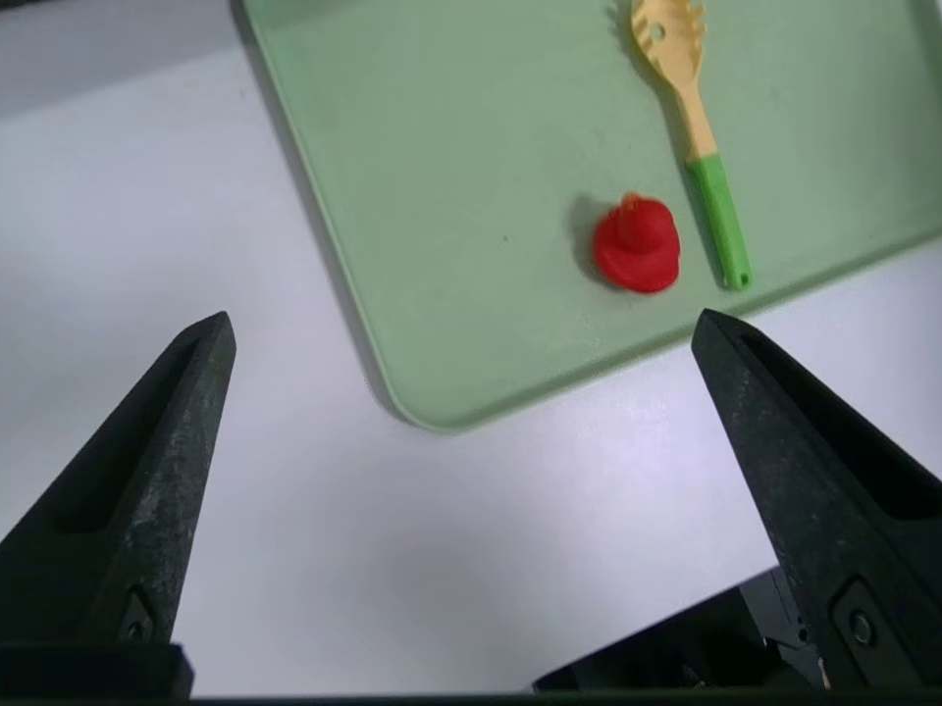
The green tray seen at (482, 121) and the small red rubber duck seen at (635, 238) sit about 10.3 cm from each other.
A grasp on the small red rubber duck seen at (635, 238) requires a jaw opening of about 4.5 cm.
